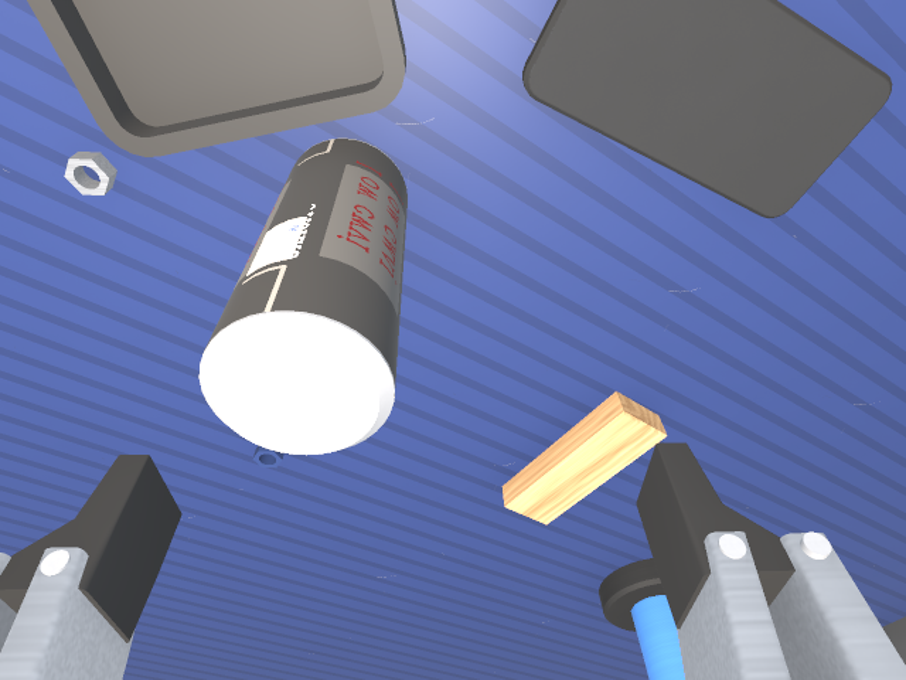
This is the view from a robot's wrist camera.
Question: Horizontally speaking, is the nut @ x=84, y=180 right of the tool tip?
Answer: no

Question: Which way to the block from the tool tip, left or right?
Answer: right

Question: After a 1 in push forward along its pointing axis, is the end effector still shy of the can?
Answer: yes

